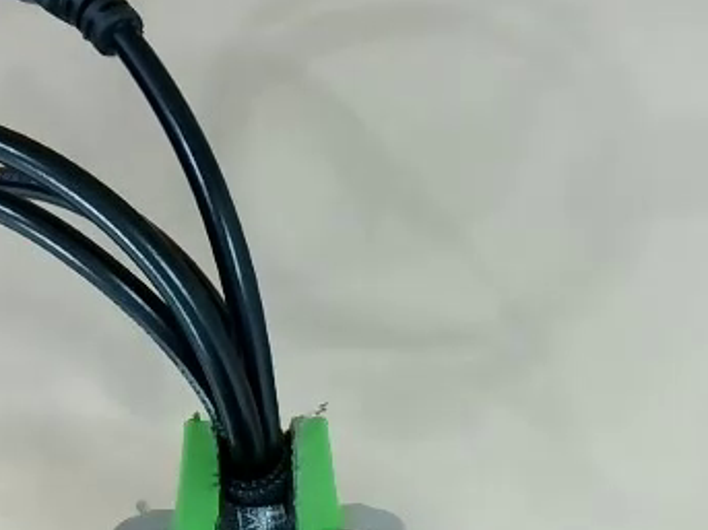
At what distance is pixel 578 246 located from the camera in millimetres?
278

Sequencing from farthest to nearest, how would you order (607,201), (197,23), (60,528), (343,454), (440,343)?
(60,528) > (343,454) > (440,343) > (607,201) > (197,23)

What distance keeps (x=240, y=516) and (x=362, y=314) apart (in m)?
0.157

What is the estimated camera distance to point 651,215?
273 mm

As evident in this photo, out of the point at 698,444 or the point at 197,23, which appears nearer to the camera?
the point at 197,23

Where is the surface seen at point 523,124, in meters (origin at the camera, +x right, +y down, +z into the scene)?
(0.061, -0.050, 0.260)

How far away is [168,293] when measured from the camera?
0.132 meters

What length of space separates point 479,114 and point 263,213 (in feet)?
0.285

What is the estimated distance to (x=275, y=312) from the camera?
29.1 cm

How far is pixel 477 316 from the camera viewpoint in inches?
11.45

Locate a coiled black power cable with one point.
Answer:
(219, 265)

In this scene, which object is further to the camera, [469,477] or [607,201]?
[469,477]

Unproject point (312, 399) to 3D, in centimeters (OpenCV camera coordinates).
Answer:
(-1.7, 5.6, 30.7)

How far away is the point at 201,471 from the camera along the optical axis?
0.414ft

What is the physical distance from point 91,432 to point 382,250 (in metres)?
0.156

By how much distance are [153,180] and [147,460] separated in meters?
0.134

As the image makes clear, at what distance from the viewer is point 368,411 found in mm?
309

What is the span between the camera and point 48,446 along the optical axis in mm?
323
